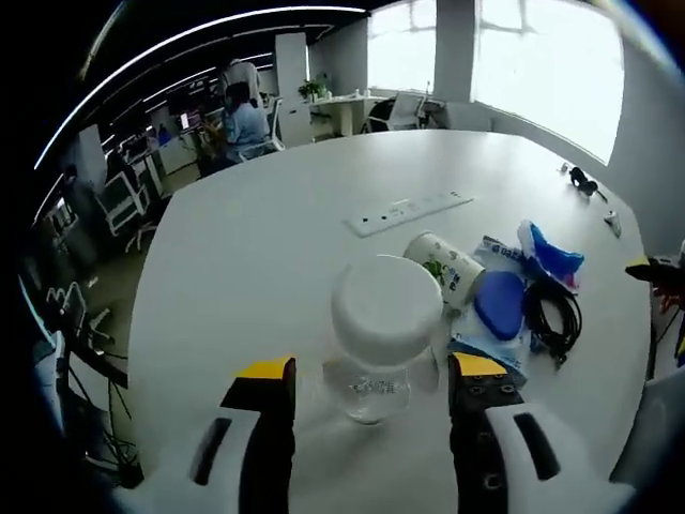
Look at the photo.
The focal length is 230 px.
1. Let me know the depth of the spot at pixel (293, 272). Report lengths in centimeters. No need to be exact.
30 cm.
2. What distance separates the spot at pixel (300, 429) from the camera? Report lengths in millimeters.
164 mm.
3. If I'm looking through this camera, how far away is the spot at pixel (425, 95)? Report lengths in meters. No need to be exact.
1.91 m.
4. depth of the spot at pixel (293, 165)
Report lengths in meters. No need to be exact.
0.60 m.
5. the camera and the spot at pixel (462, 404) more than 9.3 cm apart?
No.
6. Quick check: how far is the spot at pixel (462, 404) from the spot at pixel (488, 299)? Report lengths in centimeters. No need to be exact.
22 cm.
